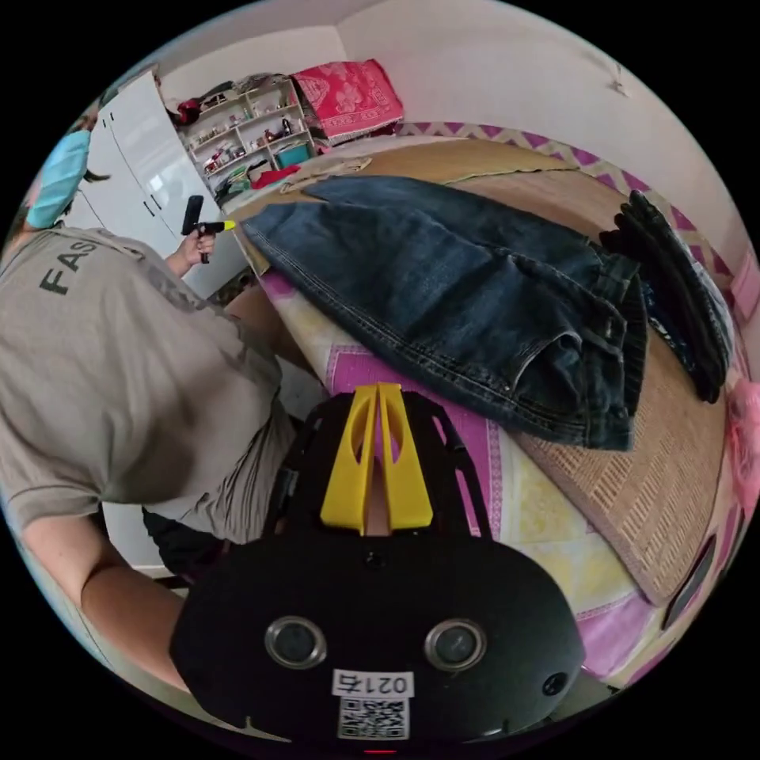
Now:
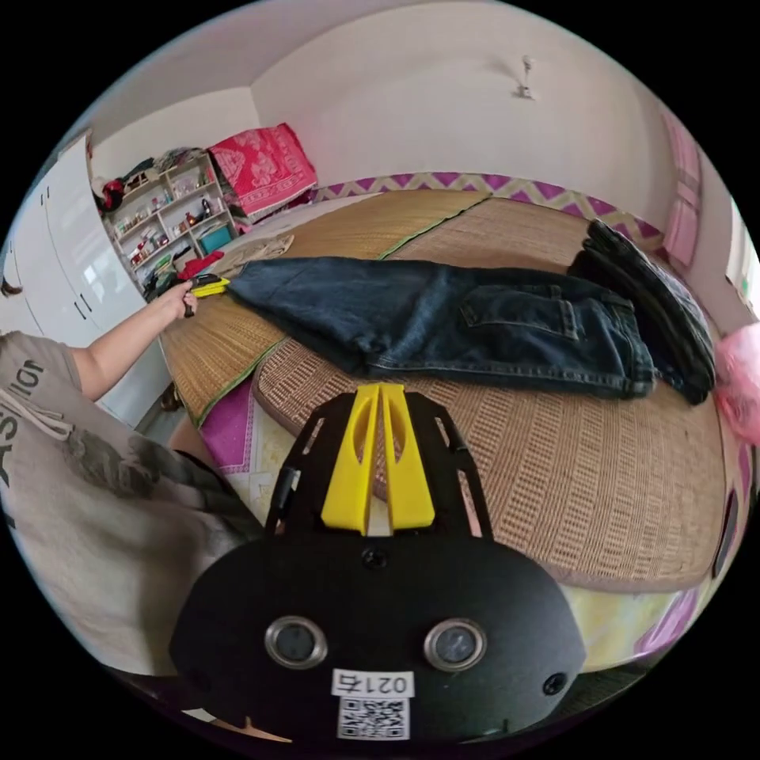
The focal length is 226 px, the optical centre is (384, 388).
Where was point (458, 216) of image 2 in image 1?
[533, 172]
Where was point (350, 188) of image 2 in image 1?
[436, 128]
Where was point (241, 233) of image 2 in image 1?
[320, 153]
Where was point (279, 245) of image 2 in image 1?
[356, 163]
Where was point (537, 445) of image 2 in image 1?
hidden
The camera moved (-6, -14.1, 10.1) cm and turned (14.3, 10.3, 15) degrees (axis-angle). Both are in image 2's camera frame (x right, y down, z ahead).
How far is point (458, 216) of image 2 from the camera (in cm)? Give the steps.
Match in image 1: (533, 172)
Lens distortion: too large to triangulate
Depth ≈ 90.6 cm
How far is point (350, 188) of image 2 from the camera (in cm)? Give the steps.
Match in image 1: (436, 128)
Lens distortion: too large to triangulate
Depth ≈ 187.7 cm
